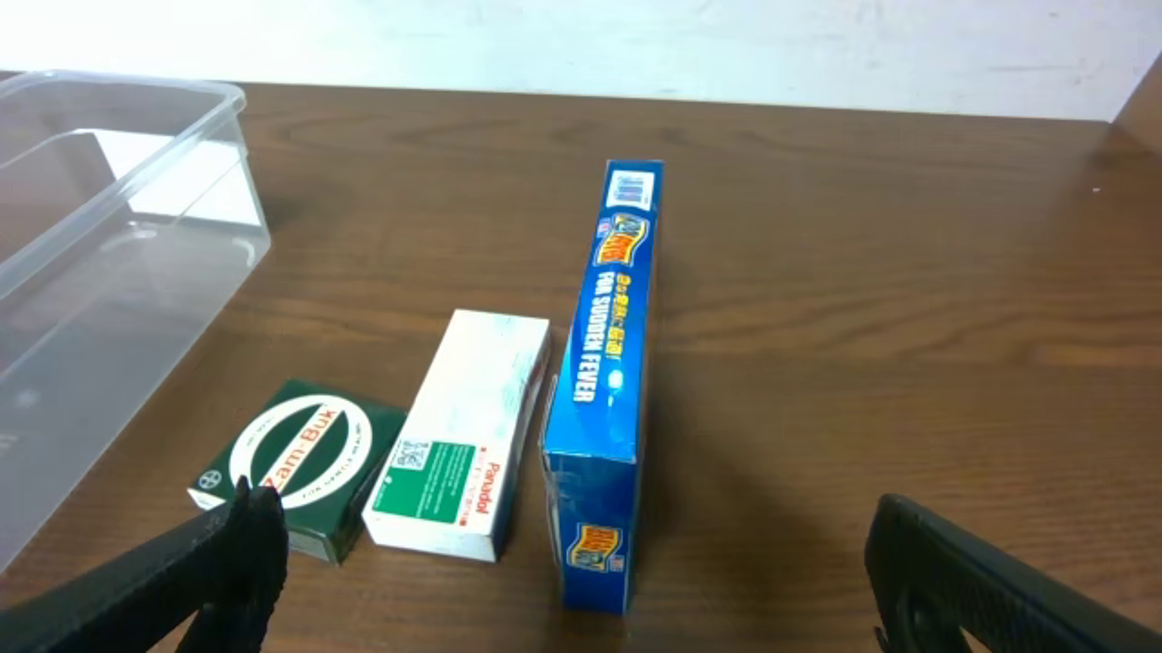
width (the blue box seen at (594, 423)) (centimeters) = 2.6
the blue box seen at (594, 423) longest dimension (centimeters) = 18.7
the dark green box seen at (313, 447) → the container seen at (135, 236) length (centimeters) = 12.6
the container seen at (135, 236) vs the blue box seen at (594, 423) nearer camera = blue box
